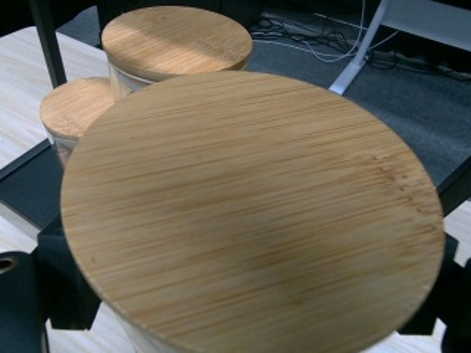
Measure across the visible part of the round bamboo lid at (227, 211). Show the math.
Real size ≈ 7.9 cm
Opposite edges: (62, 211), (442, 211)
Size in pixels = 442 - 62 = 380 px
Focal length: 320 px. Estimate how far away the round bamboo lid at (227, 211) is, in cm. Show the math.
Depth = focal length * real size / size in pixels = 320 * 7.9 / 380 = 6.7 cm
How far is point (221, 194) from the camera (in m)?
0.068
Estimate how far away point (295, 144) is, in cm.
7.8
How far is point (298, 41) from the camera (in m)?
1.903
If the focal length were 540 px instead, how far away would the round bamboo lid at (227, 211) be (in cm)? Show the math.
Depth = focal length * real size / size in pixels = 540 * 7.9 / 380 = 11.2 cm
